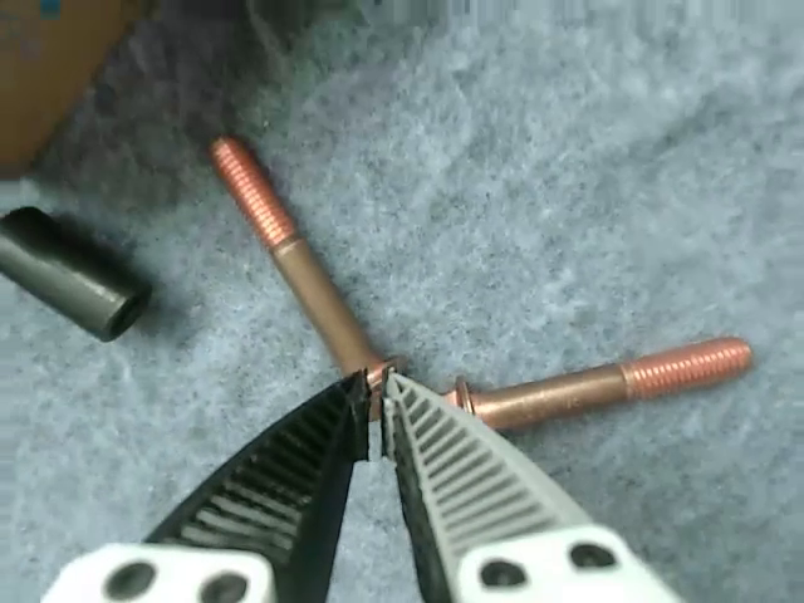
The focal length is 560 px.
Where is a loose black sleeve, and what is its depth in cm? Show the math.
Pixel: (68, 274)
Edges: (44, 303), (88, 240)
Size in the image = sqrt((88 - 44)**2 + (303 - 240)**2) = 77 px
Real size ~ 1.8 cm
Distance = focal length * real size / size in the image = 560 * 1.8 / 77 = 13.1 cm
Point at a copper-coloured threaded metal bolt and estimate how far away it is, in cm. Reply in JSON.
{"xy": [303, 271], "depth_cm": 13.3}
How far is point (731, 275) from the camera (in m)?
0.132
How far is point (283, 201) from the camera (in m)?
0.138
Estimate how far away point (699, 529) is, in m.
0.149
